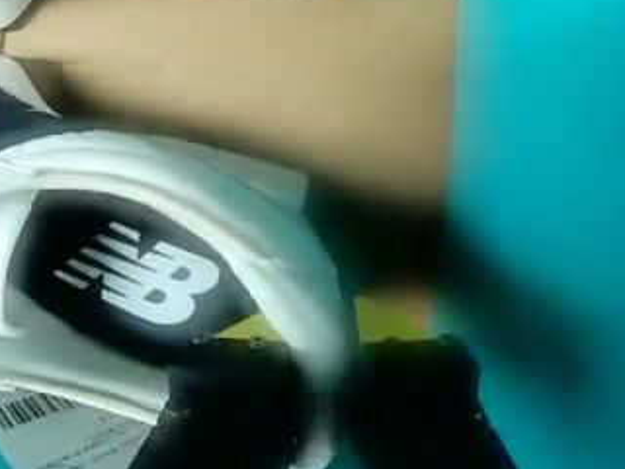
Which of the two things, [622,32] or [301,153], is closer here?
[622,32]

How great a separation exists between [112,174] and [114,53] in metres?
0.12

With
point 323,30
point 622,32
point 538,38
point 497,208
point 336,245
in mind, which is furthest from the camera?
point 336,245

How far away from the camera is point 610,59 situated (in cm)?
6.8

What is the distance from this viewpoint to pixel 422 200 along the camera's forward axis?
187mm

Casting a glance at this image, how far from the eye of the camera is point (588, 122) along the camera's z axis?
0.08 m

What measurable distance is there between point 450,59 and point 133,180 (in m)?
0.15

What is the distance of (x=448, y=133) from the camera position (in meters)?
0.18

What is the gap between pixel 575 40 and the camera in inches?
3.18

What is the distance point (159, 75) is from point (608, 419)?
20.8 centimetres

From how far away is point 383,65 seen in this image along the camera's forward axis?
0.17m

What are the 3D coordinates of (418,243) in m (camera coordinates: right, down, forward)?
(0.050, 0.005, 0.192)

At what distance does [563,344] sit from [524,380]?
0.02 m

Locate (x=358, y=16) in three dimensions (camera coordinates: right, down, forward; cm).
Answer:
(2.0, -9.7, 16.6)

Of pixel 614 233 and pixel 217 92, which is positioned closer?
pixel 614 233

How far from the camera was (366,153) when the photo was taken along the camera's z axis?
18.2 cm

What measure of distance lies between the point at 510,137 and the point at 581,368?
3.09 inches

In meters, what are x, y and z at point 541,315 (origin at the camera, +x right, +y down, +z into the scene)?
(0.064, 0.026, 0.103)

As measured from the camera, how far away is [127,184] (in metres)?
0.09

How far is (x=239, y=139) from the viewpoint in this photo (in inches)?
7.11

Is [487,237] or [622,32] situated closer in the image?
[622,32]

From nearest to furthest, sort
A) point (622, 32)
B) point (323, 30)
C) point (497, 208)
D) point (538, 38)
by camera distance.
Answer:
1. point (622, 32)
2. point (538, 38)
3. point (497, 208)
4. point (323, 30)

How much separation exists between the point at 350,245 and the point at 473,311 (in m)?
0.07
